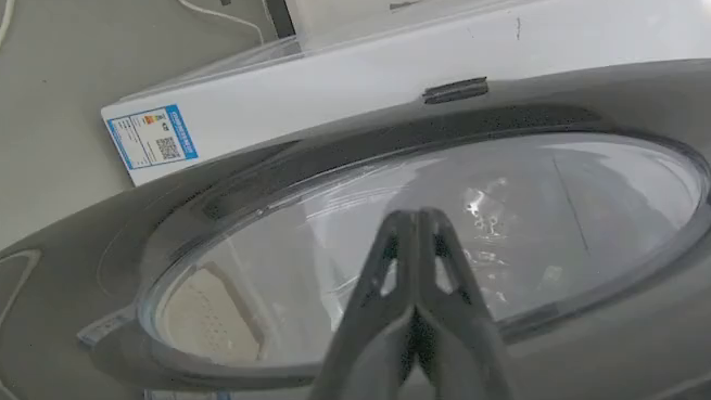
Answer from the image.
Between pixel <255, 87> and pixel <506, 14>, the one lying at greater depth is pixel <255, 87>.
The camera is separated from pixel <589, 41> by 0.466 m.
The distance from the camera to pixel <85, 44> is 0.711 m.
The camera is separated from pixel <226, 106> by 0.634 m.
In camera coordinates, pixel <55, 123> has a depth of 0.664 m.
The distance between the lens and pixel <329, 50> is 0.574 m.
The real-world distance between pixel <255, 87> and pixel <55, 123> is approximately 0.247 m.
